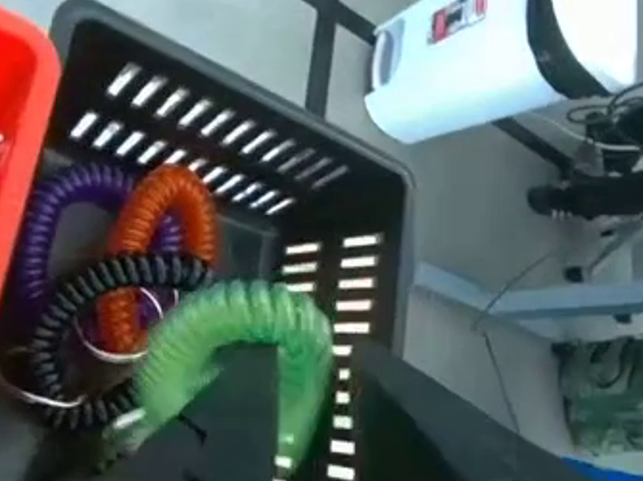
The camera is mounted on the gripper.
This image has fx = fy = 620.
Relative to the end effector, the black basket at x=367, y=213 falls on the right.
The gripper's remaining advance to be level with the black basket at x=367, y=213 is 8.7 cm.
